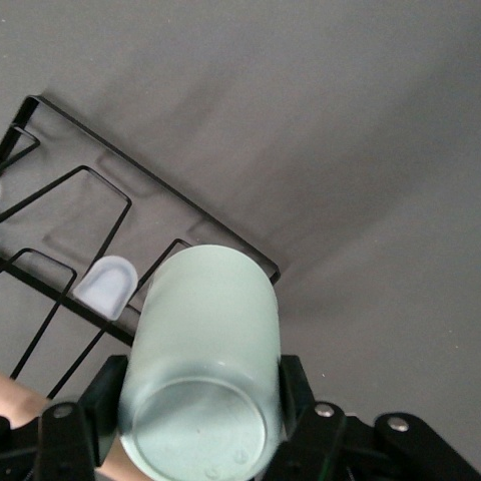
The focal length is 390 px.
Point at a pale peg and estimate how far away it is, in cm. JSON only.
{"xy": [105, 286], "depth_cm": 15.0}
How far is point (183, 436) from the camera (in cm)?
11.8
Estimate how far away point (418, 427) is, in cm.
10.3
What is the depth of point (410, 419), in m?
0.10
